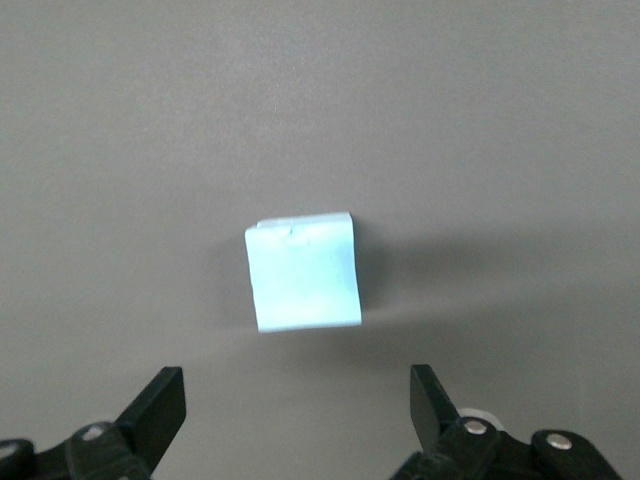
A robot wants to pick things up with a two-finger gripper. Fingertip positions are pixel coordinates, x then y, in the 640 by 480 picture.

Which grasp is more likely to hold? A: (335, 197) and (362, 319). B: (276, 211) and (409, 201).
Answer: A

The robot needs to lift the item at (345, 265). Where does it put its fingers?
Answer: [[243, 271], [371, 257]]

